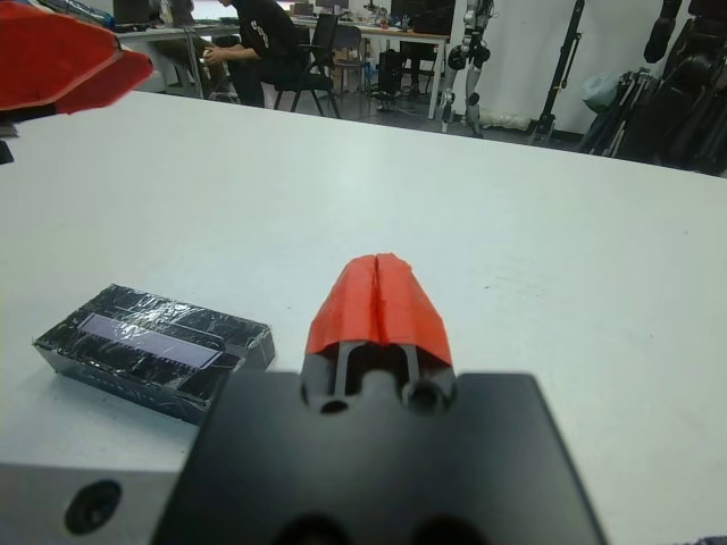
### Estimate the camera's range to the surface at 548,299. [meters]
Around 0.265 m.

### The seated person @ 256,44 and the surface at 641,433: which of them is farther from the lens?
Probably the seated person @ 256,44.

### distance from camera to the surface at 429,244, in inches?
Looks like 12.5 in.

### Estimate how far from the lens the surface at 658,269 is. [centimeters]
Roughly 30.2 cm.

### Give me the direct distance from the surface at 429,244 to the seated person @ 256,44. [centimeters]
roughly 291.5 cm

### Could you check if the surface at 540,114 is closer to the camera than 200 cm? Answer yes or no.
No.

